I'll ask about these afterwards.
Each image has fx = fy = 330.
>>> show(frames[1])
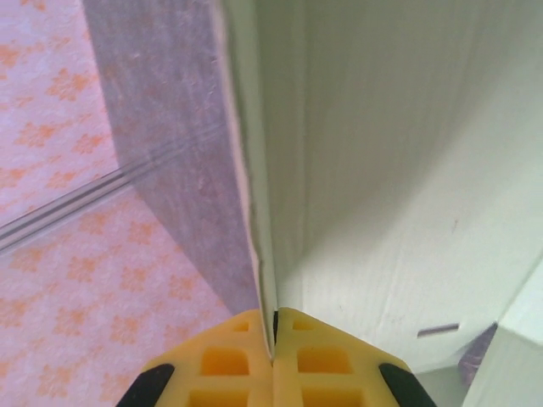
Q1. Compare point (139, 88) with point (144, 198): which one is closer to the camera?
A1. Point (139, 88).

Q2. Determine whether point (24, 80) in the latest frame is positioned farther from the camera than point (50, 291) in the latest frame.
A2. Nope.

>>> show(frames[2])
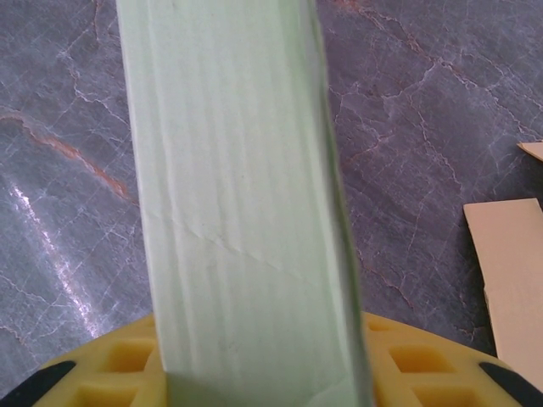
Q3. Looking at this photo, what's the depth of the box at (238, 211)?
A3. It's 61 mm away.

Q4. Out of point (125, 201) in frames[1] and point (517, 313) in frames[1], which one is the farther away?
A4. The farther one is point (125, 201) in frames[1].

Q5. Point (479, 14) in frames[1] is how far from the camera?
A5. 73 mm or so.

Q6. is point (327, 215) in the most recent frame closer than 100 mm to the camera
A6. Yep.

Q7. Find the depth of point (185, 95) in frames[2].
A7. I'd say 63 mm.

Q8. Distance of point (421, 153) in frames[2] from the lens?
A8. About 181 mm from the camera.

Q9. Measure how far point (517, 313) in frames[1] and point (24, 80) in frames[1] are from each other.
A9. approx 504 mm

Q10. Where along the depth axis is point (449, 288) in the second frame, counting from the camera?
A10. About 169 mm.

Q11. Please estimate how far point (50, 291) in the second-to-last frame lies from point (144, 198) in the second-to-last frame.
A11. ~234 mm

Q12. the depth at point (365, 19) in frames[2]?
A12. The depth is 194 mm.

